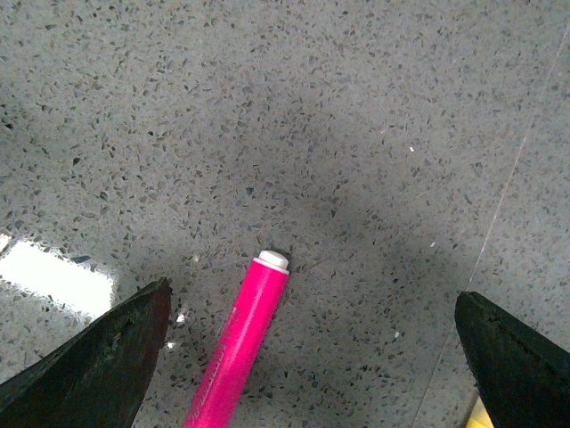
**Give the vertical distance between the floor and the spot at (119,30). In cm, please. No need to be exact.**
0cm

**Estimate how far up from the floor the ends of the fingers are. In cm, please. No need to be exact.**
4cm

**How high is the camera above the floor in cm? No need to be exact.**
13cm

